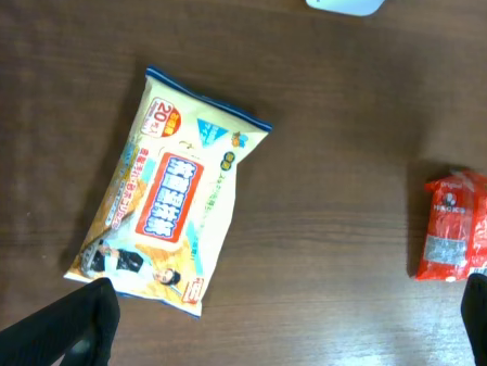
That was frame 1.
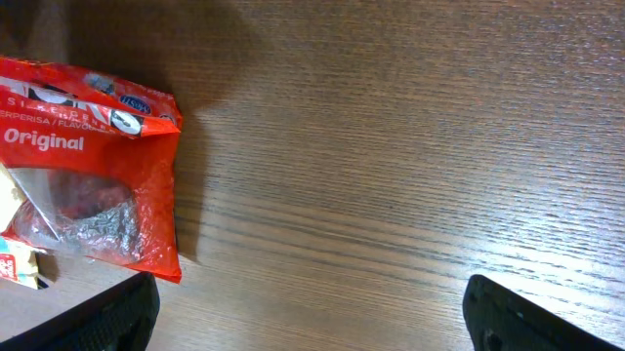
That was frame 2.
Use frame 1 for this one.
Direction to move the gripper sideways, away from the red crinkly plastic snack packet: left.
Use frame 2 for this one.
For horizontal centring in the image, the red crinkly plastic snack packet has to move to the right.
